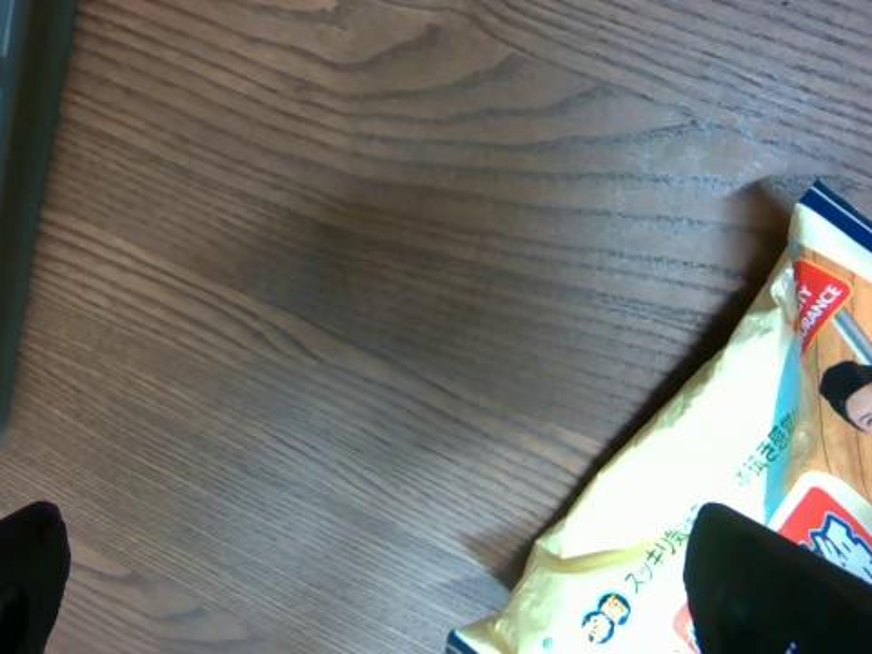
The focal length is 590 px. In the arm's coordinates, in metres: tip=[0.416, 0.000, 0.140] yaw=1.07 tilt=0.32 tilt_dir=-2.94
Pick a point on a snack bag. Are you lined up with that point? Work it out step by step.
Snack bag: pixel (792, 436)
Where the gripper would land: (441, 337)
Gap right in the picture ≈ 0.114 m
Gap up in the picture ≈ -0.019 m
Picture right, in the arm's axes = (cos(yaw), sin(yaw)) = (cos(1.07), sin(1.07)) = (0.480, 0.877)
Picture up, in the arm's axes = (-sin(yaw), cos(yaw)) = (-0.877, 0.480)
Move = gap right × picture right + gap up × picture up = 0.114 × (0.480, 0.877) + (-0.019) × (-0.877, 0.480) = (0.071, 0.091) m
Target = tip + move = (0.416, 0.000) + (0.071, 0.091) = (0.487, 0.091) m
Distance to move = √(0.071² + 0.091²) = 0.115 m
Lined up (within 0.02 m)? 0.115 ≥ 0.02, so no
